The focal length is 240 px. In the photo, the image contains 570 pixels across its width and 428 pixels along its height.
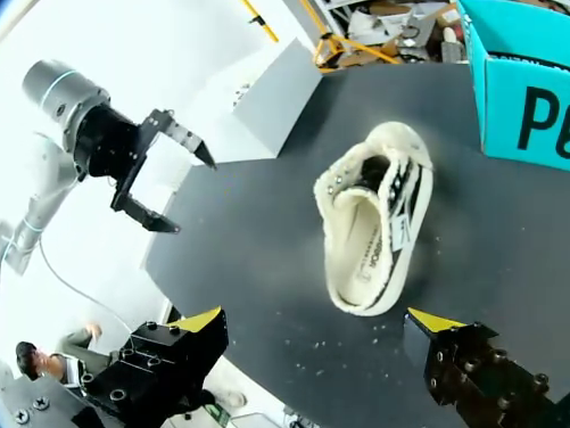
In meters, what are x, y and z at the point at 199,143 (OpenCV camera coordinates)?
(-0.100, -0.081, 0.259)

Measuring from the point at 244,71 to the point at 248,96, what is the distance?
0.328 m

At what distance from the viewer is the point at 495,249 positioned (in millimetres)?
190

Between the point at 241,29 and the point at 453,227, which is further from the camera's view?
the point at 241,29

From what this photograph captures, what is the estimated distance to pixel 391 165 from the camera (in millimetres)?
217

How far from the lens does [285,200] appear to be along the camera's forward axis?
1.365 ft

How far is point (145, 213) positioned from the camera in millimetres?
261

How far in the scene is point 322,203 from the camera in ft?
0.810

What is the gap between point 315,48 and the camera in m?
1.893

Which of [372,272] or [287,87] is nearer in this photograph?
[372,272]

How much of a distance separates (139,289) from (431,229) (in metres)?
1.774

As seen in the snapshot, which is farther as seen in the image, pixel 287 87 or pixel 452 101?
pixel 287 87

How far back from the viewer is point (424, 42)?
1.042 m

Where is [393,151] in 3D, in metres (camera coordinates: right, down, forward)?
(0.117, -0.070, 0.240)

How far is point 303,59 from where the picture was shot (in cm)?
49.8

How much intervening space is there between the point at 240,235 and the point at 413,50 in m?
1.636

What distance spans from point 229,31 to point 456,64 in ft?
6.266
